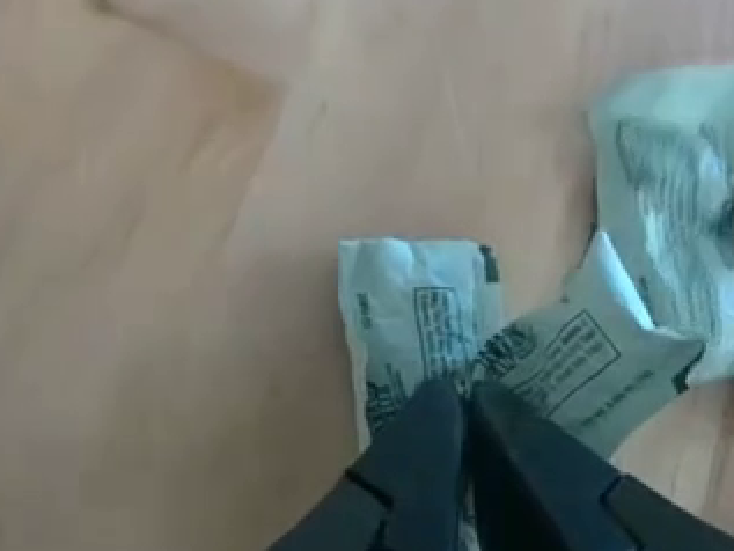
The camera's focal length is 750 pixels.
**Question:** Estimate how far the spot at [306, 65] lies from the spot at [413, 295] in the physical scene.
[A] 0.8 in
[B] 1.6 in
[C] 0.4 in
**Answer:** B

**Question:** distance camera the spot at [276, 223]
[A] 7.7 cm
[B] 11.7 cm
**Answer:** B

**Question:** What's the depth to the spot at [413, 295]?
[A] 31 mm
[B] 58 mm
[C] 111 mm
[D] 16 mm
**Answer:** C

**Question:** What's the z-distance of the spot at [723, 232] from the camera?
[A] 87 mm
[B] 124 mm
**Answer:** B

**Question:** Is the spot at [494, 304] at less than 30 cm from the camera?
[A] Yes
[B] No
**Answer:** A

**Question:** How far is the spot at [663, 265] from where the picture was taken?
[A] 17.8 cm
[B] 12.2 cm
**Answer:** B

